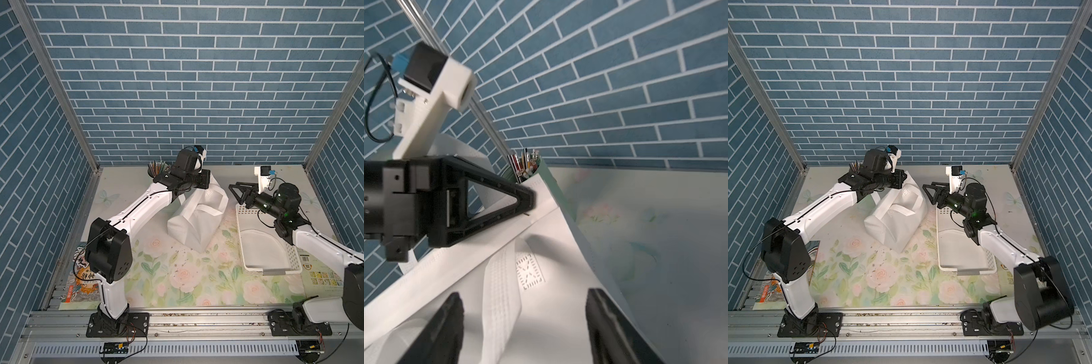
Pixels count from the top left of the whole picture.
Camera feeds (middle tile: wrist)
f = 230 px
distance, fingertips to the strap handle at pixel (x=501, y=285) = 6.9 cm
